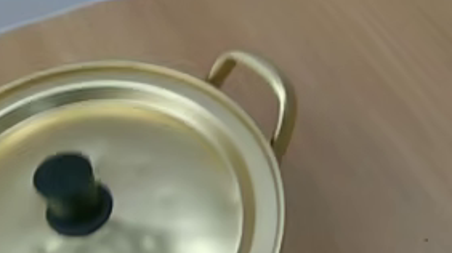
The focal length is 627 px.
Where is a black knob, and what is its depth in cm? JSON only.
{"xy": [71, 193], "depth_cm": 23.2}
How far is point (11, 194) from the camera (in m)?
0.262
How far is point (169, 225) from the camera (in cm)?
25.1
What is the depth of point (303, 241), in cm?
33.0
